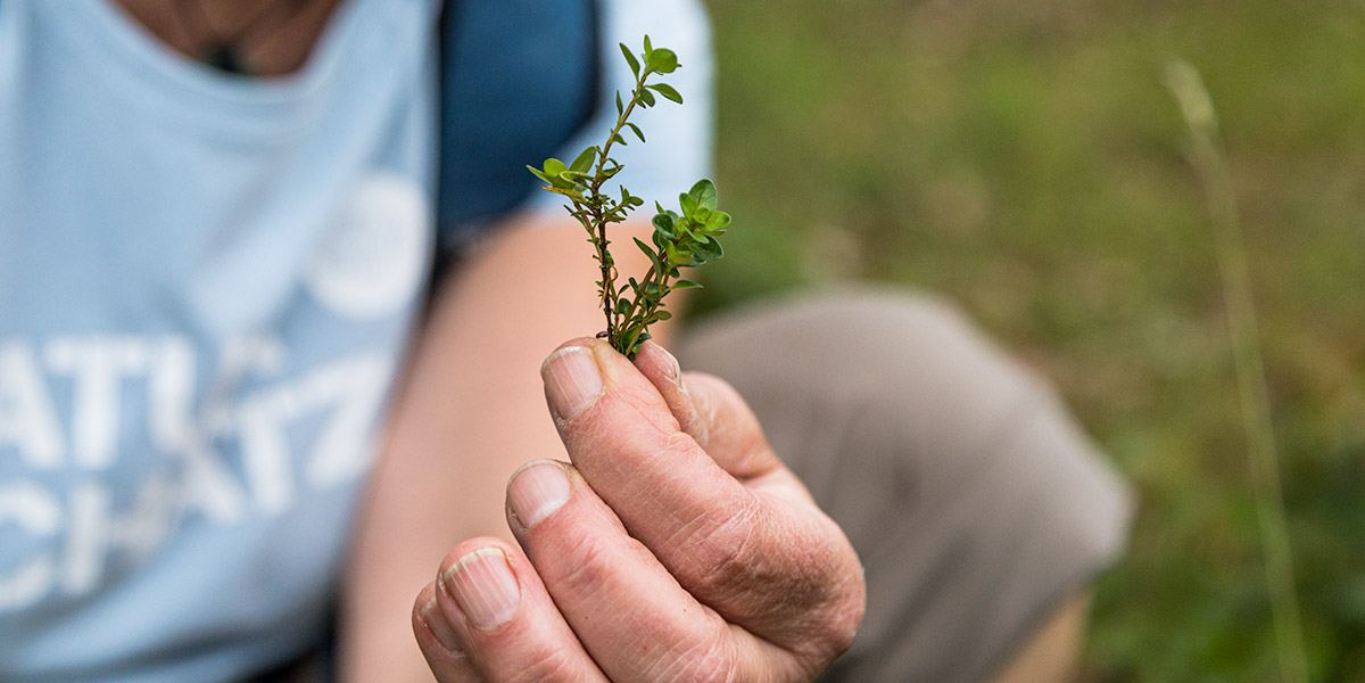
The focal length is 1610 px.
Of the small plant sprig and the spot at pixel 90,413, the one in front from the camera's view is the small plant sprig.
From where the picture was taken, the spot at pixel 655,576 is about 0.321 m away.
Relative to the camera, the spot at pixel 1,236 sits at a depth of 0.438 m.
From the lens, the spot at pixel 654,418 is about 0.316 m away.
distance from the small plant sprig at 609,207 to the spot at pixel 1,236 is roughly 0.213 m
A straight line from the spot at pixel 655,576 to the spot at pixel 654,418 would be 0.032 m long.
